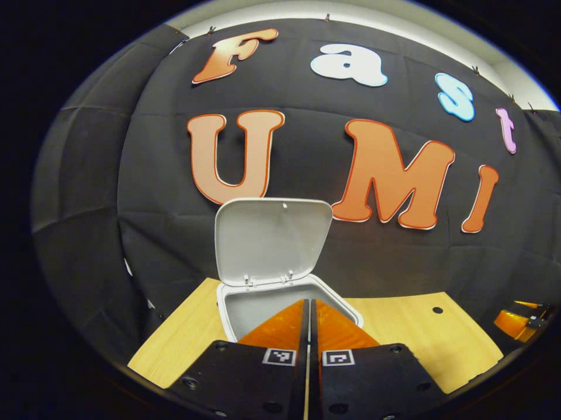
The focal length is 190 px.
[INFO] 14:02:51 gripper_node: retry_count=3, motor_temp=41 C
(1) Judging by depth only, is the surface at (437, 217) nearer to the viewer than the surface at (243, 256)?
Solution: no
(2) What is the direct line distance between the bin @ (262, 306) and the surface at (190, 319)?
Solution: 36.1cm
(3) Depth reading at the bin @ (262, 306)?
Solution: 37.8cm
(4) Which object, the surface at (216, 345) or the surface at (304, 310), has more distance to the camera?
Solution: the surface at (304, 310)
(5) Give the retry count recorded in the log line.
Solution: The retry count is 3.
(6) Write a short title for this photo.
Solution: Gripper Facing an Open Container
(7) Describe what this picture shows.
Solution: A fisheye view shows a black and orange gripper in front of an open pale grey container on a wooden table, with large colourful letters on a black cloth backdrop.
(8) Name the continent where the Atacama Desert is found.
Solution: South America
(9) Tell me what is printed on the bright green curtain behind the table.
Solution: The curtain is black rather than green, and the letters on it spell "Fast UMI".
